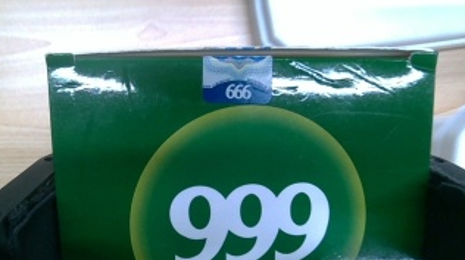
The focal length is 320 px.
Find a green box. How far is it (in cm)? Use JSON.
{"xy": [240, 156], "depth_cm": 7.0}
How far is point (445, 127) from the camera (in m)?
0.14
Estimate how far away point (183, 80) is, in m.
0.07
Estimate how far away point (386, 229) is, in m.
0.07
